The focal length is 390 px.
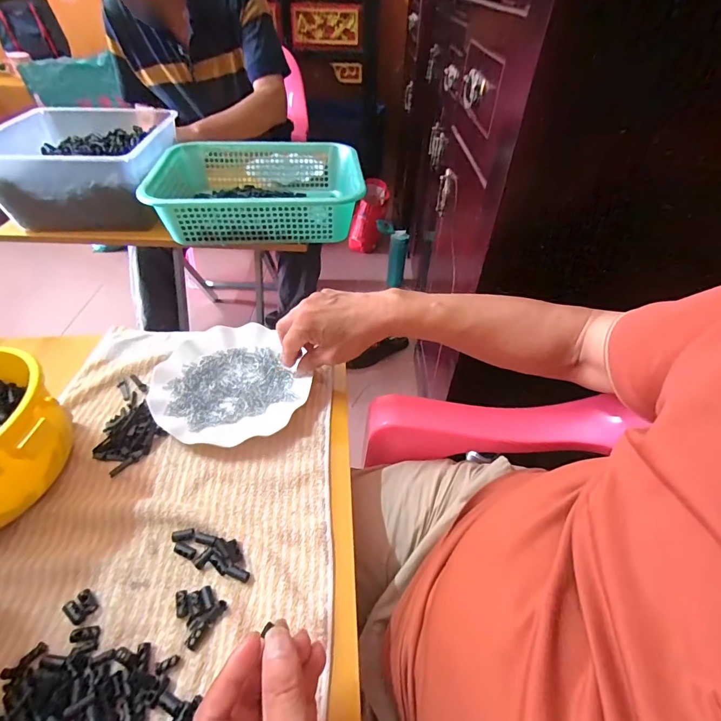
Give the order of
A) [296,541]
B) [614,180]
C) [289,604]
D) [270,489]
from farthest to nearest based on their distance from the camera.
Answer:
[614,180], [270,489], [296,541], [289,604]

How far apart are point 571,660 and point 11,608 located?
0.412m

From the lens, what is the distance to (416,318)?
40.8 centimetres

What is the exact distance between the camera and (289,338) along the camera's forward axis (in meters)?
0.421

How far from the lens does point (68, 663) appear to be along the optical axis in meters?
0.288

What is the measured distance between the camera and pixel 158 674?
0.284 metres

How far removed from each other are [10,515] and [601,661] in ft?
1.501

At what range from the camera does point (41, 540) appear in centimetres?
34.8

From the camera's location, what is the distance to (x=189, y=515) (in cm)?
36.1

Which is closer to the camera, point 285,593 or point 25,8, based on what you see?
point 285,593

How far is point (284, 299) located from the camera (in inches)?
48.52

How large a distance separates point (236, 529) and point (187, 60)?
4.027 feet

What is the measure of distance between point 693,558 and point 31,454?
0.455m

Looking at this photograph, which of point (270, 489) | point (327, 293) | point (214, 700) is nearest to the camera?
point (214, 700)

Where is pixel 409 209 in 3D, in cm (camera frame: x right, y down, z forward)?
(20.3, -62.6, 161.0)

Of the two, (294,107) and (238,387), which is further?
(294,107)

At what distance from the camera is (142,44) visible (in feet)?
3.329

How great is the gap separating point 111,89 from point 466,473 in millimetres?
1768

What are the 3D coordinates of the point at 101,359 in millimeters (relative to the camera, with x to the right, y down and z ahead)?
(-339, -1, 508)

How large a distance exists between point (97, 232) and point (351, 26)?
1.213 meters

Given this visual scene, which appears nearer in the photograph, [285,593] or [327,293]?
[285,593]

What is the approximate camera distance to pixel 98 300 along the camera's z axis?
1.540 m

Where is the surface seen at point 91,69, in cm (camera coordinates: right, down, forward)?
(-92.3, -99.8, 133.5)
